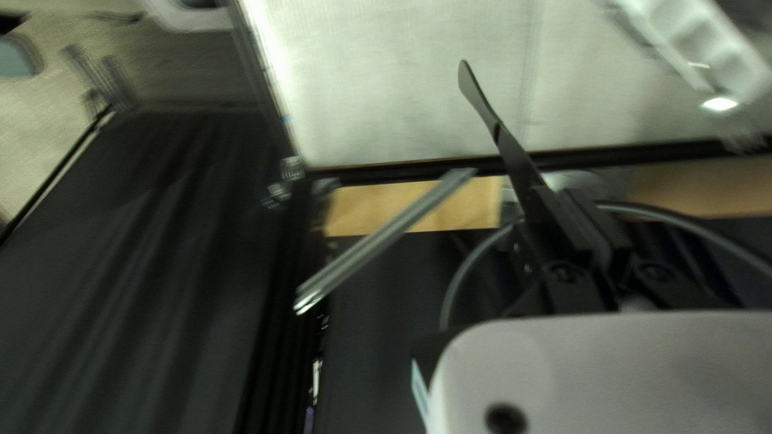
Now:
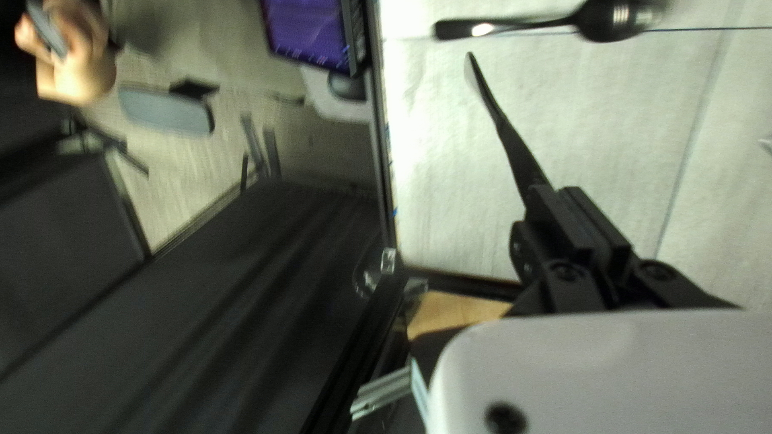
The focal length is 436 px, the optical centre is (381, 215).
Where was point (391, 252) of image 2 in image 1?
[291, 160]
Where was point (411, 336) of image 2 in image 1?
[331, 233]
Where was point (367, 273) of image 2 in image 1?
[277, 184]
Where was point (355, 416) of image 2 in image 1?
[301, 311]
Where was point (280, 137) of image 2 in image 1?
[125, 64]
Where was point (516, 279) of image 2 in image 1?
[414, 157]
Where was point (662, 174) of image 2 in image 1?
[520, 33]
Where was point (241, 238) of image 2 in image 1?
[119, 185]
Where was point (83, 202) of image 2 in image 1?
out of view
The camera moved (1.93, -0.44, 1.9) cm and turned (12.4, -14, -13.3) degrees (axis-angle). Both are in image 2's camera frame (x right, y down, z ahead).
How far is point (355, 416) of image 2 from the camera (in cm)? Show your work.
Match in image 1: (301, 311)
Lens distortion: small
Corrected for the turn = (301, 311) rotated by (-12.4, 14, 13.3) degrees = (374, 403)
Parallax in x = 374 − 355 = 19 px
Pixels from centre = 374 − 381 = -7 px
Depth = (focal length × move right − pixels from centre × move ahead) ÷ parallax = (436 × 1.93 − (-7) × 1.9) ÷ 19 = (841.48 − (-13.3)) ÷ 19 = 854.78 ÷ 19 = 45.0 cm
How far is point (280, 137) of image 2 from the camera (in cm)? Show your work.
Match in image 1: (125, 64)
Lens distortion: small
Corrected for the turn = (125, 64) rotated by (-12.4, 14, 13.3) degrees = (286, 137)
Parallax in x = 286 − 280 = 6 px, too small to triangulate
Depth by eye ≈ 170.0 cm
